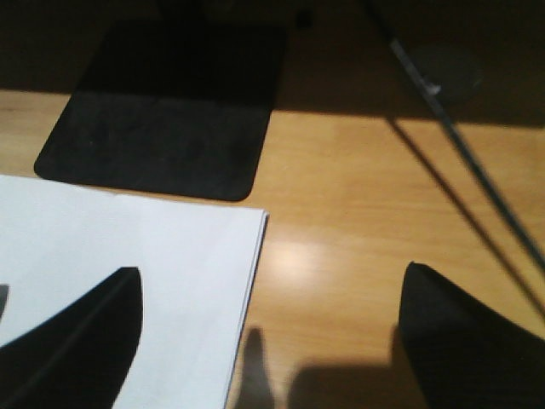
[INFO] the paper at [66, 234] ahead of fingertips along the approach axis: 16.8cm.
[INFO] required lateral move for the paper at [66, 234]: Left.
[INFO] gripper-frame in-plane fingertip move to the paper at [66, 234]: 14.5cm left, then 6.7cm down.
